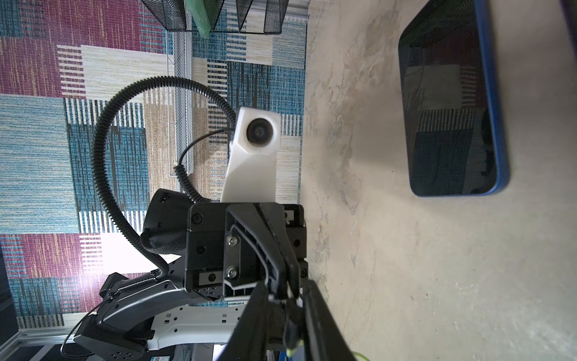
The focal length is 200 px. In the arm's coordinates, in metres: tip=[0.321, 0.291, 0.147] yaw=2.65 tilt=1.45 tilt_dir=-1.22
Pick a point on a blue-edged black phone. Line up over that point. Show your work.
Blue-edged black phone: pixel (453, 127)
Spot straight below the gripper: (524, 286)
Error right in the image ≈ -0.014 m
Error up in the image ≈ 0.099 m
Image right, in the arm's axes = (cos(yaw), sin(yaw)) = (cos(2.65), sin(2.65)) = (-0.882, 0.472)
Image up, in the arm's axes = (-sin(yaw), cos(yaw)) = (-0.472, -0.882)
Move = error right · image right + error up · image up = -0.014 · (-0.882, 0.472) + 0.099 · (-0.472, -0.882) = (-0.034, -0.094) m
Target = tip + move = (0.321, 0.291) + (-0.034, -0.094) = (0.287, 0.197) m
Length of the move = √((-0.034)² + (-0.094)²) = 0.100 m
Already lined up (within 0.02 m)? 0.100 ≥ 0.02, so no
